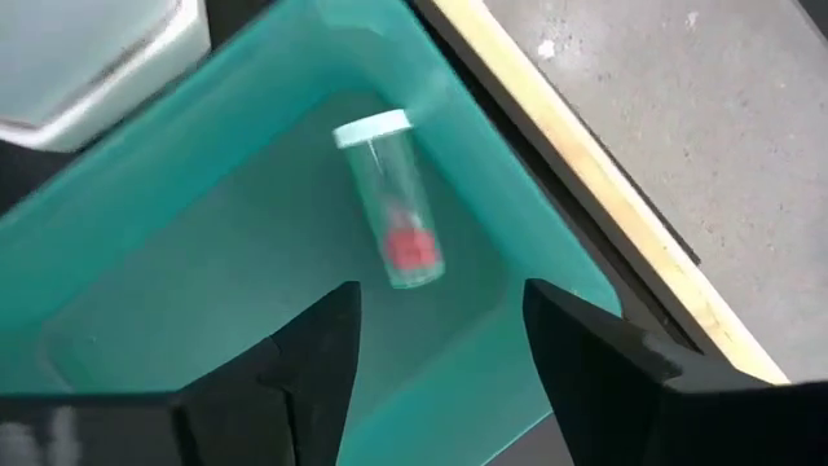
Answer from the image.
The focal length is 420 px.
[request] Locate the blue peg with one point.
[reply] no blue peg visible
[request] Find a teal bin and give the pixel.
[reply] (x=519, y=168)
